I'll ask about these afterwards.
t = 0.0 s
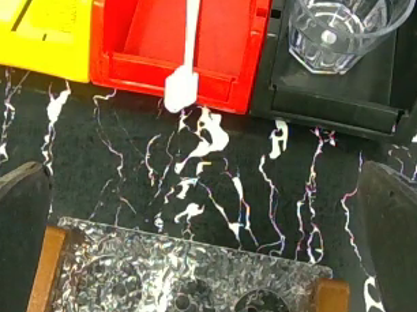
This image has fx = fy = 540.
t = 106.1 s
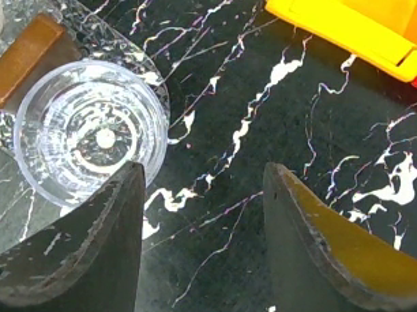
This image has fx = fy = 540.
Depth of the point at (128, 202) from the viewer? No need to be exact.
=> 119 millimetres
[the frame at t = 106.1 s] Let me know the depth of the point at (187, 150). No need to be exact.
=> 393 millimetres
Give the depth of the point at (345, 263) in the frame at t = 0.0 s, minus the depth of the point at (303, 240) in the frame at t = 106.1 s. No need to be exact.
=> 303 millimetres
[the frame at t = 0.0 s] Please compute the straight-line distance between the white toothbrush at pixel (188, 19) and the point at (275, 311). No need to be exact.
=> 218 millimetres
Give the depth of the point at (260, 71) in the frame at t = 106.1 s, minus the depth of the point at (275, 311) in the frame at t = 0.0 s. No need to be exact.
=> 76 millimetres
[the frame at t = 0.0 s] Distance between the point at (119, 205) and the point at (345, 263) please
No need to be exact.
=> 173 millimetres
